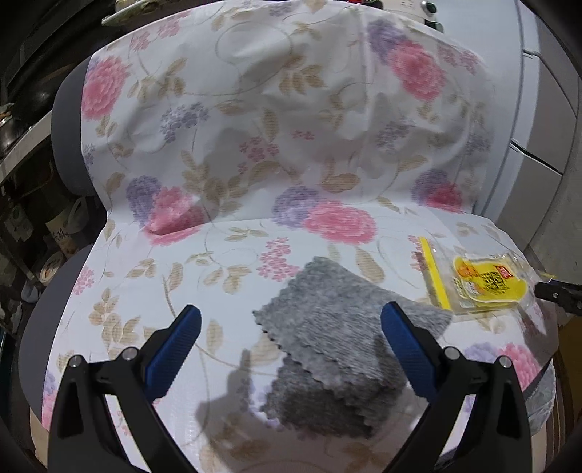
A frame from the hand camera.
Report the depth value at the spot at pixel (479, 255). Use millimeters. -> Depth: 249 mm.
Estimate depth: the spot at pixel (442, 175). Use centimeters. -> Close to 33.0 cm.
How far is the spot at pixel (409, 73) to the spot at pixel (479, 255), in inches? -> Straight line: 11.7 in.
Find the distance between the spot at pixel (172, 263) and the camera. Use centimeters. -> About 25.8 cm from the camera.
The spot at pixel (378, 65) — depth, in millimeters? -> 223 mm, roughly.
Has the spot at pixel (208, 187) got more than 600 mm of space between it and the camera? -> No
